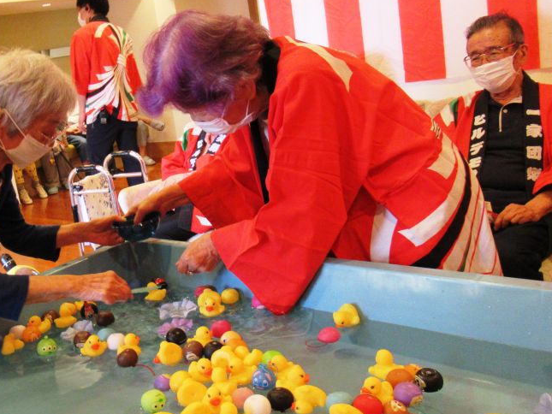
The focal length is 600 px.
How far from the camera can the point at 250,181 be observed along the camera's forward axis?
72.4 inches

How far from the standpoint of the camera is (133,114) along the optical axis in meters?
4.32

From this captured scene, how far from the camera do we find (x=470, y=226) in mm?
1562

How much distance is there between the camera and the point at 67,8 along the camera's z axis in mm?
9073

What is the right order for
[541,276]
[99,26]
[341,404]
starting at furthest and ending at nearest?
[99,26] > [541,276] > [341,404]

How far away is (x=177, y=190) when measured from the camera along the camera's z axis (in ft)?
6.07

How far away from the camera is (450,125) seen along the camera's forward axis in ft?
8.91

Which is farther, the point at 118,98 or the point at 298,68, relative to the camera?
the point at 118,98

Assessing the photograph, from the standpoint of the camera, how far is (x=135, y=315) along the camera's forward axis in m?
1.67

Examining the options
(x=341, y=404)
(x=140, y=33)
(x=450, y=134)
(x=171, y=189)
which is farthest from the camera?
(x=140, y=33)

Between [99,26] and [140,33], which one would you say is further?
[140,33]

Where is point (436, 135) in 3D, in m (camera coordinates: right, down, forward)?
(0.41, -0.18, 1.55)

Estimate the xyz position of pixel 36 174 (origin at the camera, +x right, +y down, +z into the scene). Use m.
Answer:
(-2.80, -0.38, 6.98)

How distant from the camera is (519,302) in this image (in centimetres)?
120

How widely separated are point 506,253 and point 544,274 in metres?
0.20

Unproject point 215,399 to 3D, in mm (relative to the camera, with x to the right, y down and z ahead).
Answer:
(-115, 365, 1139)

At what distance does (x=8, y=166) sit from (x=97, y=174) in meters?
1.50

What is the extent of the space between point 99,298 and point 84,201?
177 centimetres

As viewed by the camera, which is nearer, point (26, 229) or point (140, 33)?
point (26, 229)

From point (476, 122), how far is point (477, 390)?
5.72 ft

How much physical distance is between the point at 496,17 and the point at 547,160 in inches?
25.5

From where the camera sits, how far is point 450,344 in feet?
4.16

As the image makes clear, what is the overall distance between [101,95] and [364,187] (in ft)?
10.2
